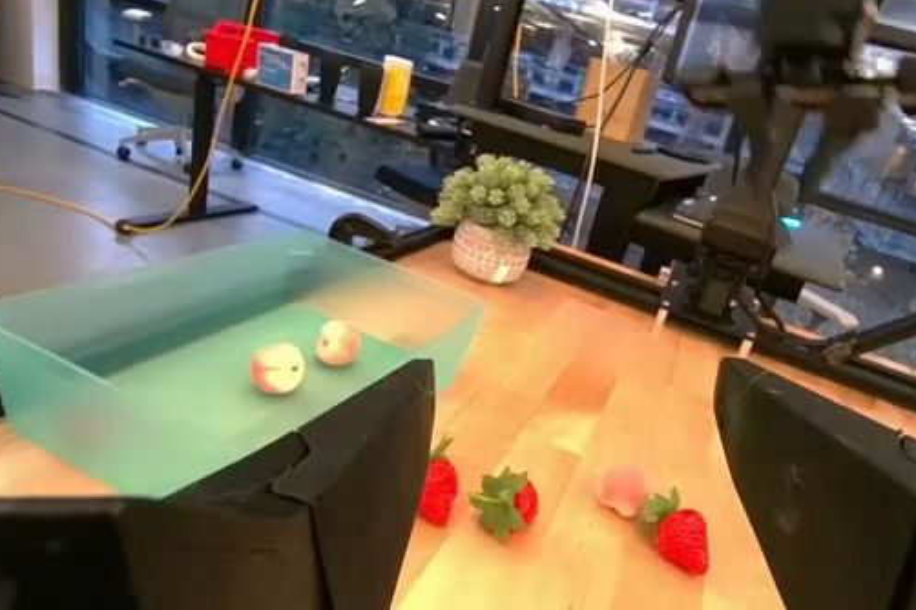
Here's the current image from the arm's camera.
[request] Determine if the end effector, advanced 15cm along its pointing direction, would still be short of the translucent teal tub at pixel 117,351.
[reply] yes
[request] Please estimate the fingertips' distance from the green leafy cap at pixel 502,519. Answer in centimetres.
[reply] It's 24.3cm.
[request] In order to align with the translucent teal tub at pixel 117,351, should the arm translate left or right?
[reply] Left.
